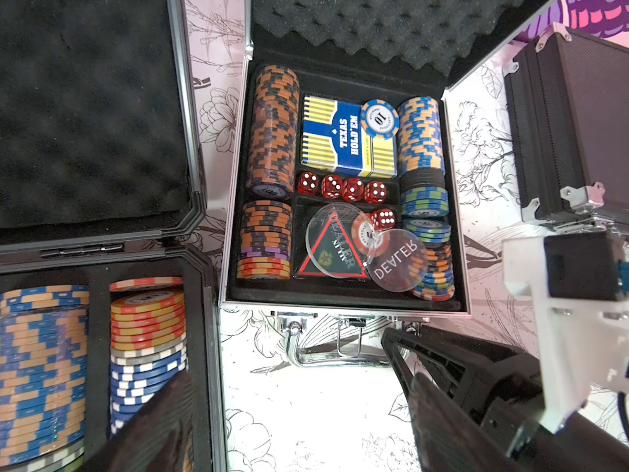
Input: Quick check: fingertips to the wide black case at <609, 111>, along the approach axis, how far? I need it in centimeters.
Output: Estimated 24.4 centimeters.
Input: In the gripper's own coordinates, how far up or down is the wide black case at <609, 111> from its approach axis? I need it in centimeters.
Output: It's 6.0 centimeters up in the gripper's frame.
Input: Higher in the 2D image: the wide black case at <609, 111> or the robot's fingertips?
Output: The wide black case at <609, 111> is higher in the 2D image.
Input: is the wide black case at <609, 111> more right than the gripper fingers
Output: Yes
